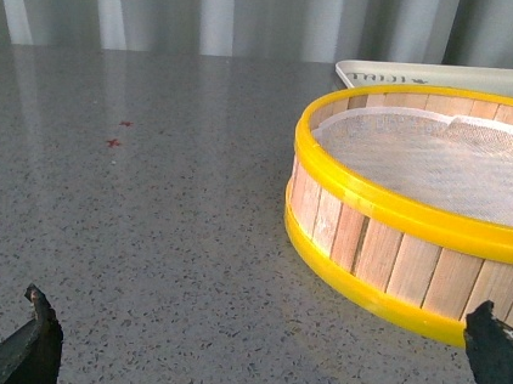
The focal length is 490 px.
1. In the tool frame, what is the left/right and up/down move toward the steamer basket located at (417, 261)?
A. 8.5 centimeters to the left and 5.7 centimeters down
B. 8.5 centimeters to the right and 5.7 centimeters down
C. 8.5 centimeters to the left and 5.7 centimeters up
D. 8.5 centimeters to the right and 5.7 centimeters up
B. 8.5 centimeters to the right and 5.7 centimeters down
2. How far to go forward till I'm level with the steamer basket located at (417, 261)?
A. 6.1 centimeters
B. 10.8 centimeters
B. 10.8 centimeters
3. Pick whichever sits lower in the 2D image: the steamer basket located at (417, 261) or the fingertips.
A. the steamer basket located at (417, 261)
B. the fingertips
B. the fingertips
